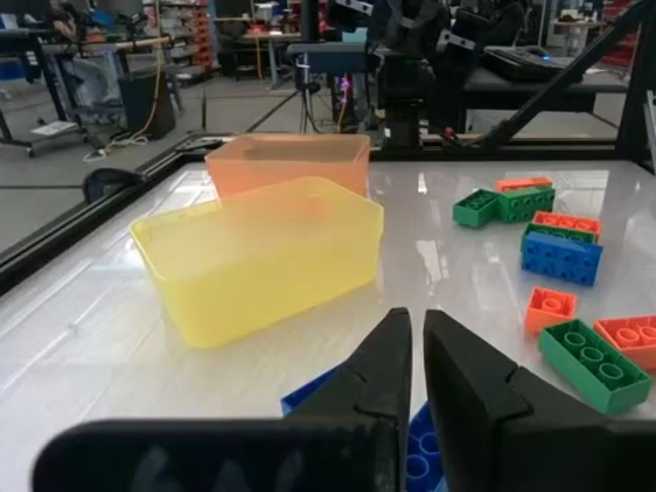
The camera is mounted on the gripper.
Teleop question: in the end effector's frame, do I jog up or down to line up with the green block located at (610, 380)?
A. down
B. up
A. down
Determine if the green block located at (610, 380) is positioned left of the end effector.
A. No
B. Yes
A. No
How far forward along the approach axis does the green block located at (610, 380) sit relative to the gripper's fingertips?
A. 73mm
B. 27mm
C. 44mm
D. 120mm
D. 120mm
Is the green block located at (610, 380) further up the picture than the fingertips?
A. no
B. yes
A. no
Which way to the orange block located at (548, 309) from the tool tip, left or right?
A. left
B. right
B. right
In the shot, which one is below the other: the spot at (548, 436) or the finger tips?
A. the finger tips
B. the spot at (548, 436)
B. the spot at (548, 436)
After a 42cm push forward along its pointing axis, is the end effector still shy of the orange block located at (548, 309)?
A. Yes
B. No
B. No
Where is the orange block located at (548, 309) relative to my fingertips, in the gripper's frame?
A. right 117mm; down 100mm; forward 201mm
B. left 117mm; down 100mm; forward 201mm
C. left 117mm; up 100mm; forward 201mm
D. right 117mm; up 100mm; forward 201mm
A. right 117mm; down 100mm; forward 201mm
